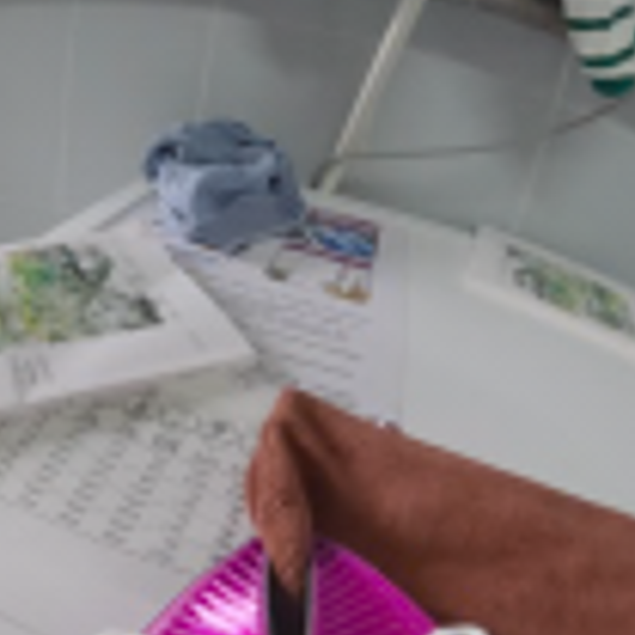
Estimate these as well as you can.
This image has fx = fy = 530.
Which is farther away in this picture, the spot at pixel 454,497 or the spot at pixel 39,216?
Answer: The spot at pixel 39,216.
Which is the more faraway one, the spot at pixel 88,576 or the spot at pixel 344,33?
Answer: The spot at pixel 344,33.
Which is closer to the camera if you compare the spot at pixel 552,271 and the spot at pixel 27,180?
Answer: The spot at pixel 552,271.
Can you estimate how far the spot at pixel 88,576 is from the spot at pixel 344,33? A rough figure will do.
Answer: 564 mm.
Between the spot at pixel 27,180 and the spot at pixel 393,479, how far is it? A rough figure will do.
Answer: 706 mm.
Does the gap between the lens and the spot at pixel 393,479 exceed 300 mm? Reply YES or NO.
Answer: NO.
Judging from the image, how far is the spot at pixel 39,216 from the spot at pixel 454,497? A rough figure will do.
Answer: 717 mm.
